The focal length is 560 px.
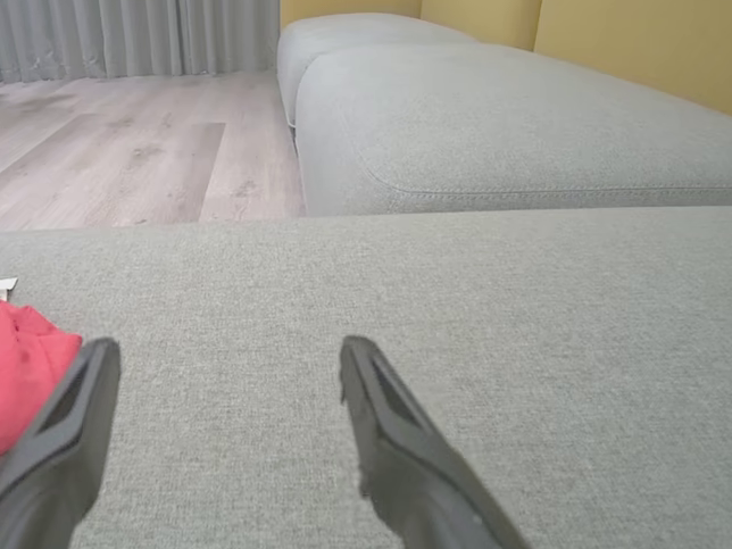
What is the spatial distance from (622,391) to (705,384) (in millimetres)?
36

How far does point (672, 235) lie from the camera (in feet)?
1.33

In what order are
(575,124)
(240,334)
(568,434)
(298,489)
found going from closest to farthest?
(298,489)
(568,434)
(240,334)
(575,124)

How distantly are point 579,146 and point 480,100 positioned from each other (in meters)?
0.19

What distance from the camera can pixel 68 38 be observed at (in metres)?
3.20

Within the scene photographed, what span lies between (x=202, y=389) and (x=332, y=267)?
131 millimetres

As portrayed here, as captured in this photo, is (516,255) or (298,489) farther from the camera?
(516,255)

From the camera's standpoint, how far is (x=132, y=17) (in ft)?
10.61

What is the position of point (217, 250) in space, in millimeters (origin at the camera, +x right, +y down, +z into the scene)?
(-97, -16, 360)

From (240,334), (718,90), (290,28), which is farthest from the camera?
(290,28)

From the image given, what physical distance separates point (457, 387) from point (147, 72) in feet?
12.10

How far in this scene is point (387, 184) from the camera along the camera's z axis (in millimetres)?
647

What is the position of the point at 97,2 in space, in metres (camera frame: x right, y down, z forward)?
(-1.594, -1.659, 3.162)

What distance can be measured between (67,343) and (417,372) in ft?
0.52

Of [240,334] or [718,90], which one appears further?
[718,90]

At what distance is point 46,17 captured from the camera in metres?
3.13

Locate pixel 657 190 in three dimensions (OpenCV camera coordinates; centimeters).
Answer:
(29.1, -8.4, 65.5)

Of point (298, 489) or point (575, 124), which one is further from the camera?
point (575, 124)

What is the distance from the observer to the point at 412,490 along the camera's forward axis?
0.259 ft

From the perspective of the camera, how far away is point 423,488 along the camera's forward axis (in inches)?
3.00

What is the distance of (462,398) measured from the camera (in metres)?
0.24

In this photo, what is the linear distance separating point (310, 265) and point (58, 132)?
2201 mm

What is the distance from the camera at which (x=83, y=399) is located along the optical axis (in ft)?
0.24
